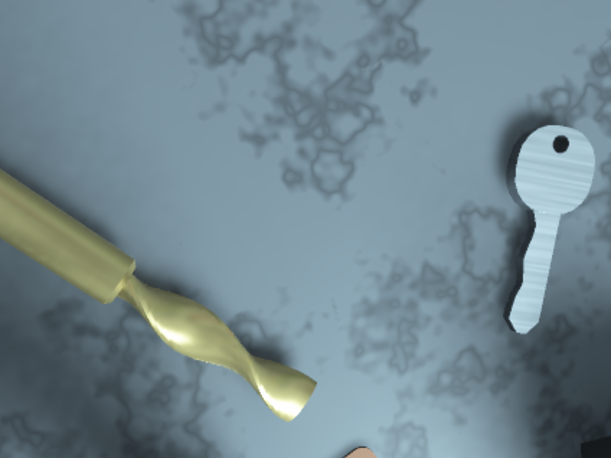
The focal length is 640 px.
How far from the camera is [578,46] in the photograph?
14.9cm

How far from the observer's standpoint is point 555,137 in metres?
0.15

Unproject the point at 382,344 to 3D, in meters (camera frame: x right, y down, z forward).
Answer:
(0.017, 0.026, 0.142)

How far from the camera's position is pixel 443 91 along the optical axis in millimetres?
142

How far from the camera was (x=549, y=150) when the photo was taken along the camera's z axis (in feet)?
0.47

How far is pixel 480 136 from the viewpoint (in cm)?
14.4

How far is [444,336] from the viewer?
5.72 inches

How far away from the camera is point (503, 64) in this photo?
0.475ft

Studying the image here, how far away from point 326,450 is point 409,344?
3.0 cm

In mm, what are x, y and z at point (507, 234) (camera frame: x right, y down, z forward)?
(46, 2, 147)

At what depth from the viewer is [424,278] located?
0.14 meters
